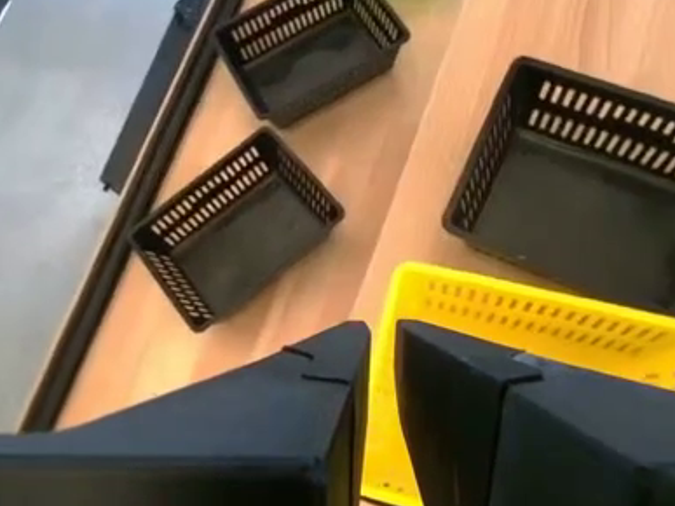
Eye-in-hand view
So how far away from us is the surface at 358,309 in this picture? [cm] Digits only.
34.3
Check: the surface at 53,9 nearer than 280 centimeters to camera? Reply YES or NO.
YES
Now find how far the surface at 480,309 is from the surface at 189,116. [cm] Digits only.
39.6
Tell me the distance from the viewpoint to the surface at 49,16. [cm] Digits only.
173.2
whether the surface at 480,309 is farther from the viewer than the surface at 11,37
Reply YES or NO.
NO
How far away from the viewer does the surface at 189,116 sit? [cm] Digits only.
57.6
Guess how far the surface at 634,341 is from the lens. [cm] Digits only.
28.6
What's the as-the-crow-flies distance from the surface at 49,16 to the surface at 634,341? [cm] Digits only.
194.7
